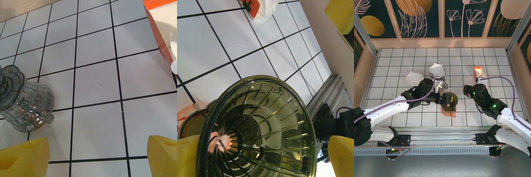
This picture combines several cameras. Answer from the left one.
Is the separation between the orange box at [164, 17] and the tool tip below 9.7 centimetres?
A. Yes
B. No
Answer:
B.
